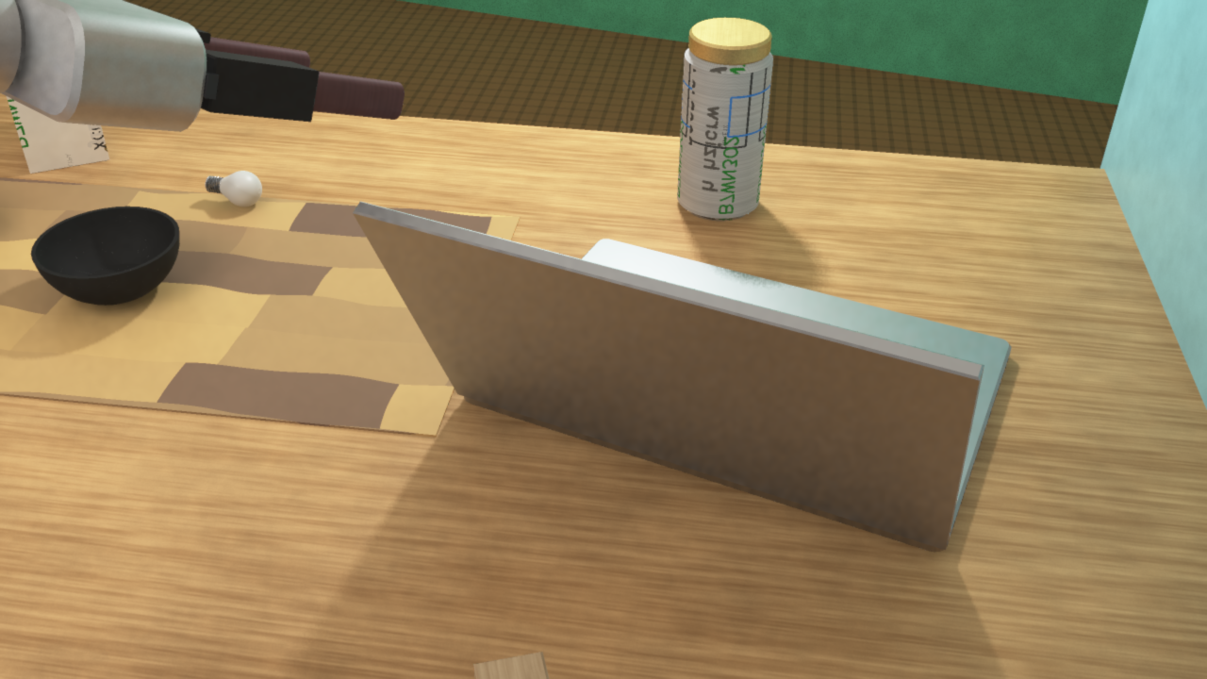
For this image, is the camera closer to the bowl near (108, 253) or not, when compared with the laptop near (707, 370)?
No
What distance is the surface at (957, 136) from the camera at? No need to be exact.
Approx. 103in
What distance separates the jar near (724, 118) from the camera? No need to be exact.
Approx. 35in
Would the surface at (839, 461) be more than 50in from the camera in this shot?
No
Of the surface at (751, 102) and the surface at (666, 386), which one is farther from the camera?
The surface at (751, 102)
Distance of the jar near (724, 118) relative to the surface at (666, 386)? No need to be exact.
Approx. 14in
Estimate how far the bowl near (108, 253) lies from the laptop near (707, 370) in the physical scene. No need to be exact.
Approx. 21in
